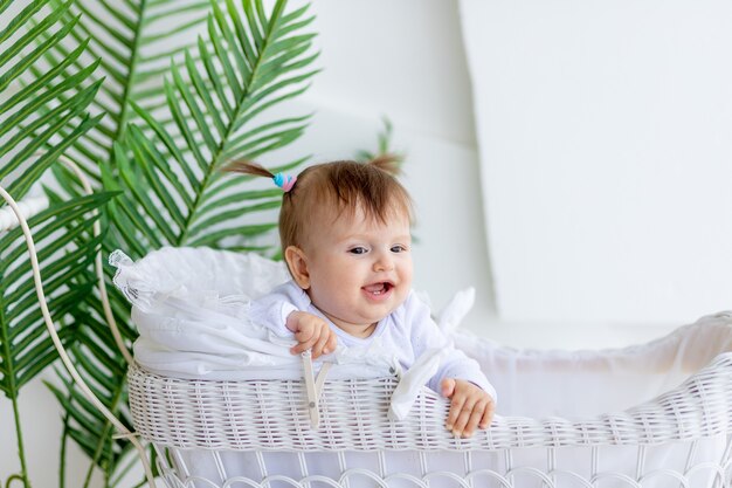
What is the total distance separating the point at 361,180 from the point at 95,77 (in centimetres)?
93

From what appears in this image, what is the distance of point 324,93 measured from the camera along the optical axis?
223 centimetres

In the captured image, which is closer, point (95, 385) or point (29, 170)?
point (29, 170)

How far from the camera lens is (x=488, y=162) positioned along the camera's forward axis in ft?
6.91

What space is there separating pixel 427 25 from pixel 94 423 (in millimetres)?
1111

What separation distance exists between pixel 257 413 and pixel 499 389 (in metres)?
0.54

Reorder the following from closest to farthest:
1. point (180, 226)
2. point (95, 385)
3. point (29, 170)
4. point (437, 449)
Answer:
point (437, 449)
point (29, 170)
point (180, 226)
point (95, 385)

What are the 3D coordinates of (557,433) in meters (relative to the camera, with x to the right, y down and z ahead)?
(0.23, 0.23, 1.17)

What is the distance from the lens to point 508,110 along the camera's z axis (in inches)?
81.7

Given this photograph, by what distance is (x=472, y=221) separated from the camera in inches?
86.5

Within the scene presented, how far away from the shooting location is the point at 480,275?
7.27ft

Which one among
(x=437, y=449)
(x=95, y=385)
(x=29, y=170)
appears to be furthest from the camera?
(x=95, y=385)

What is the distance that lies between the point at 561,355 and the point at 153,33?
45.5 inches

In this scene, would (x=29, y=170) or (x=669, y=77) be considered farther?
(x=669, y=77)

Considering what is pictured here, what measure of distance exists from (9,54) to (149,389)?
554 millimetres

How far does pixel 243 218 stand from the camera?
223 centimetres

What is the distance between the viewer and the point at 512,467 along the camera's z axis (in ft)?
3.96

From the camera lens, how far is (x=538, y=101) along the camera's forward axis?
6.75 feet

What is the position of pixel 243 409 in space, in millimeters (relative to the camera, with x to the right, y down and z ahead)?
(-155, 210, 1234)

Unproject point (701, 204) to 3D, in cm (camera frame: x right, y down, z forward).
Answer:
(69, -8, 201)

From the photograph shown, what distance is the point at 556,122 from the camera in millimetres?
2057

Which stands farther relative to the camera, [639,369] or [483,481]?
[639,369]

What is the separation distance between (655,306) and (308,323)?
1083mm
